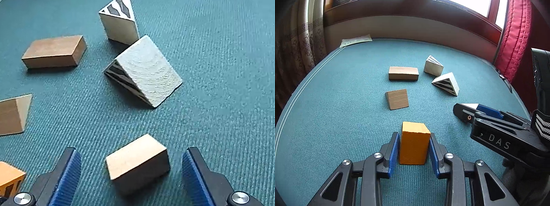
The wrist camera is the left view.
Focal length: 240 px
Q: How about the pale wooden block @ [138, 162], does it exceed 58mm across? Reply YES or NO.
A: NO
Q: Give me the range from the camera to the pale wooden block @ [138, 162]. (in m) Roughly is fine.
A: About 0.11m.
